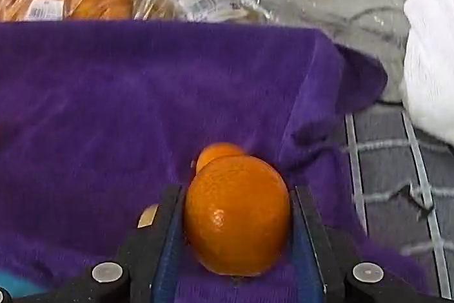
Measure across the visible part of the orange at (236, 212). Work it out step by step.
Actual size ≈ 3.5 cm
Opposite edges: (236, 156), (236, 276)
Apparent size = 276 - 156 = 120 px
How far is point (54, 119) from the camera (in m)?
0.289
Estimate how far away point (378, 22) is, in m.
0.353
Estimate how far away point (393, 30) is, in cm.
34.7
